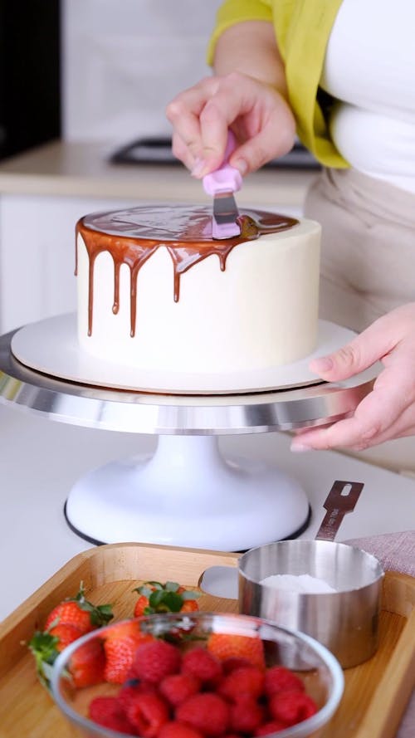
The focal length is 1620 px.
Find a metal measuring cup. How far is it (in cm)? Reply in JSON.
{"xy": [324, 564], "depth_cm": 102.8}
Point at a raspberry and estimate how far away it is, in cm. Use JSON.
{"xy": [205, 714], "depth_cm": 84.1}
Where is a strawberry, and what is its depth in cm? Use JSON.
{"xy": [79, 659], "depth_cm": 90.4}
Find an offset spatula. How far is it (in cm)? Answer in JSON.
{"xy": [224, 195], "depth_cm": 121.2}
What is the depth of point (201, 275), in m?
1.142
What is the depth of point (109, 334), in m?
1.179
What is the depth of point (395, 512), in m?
1.231
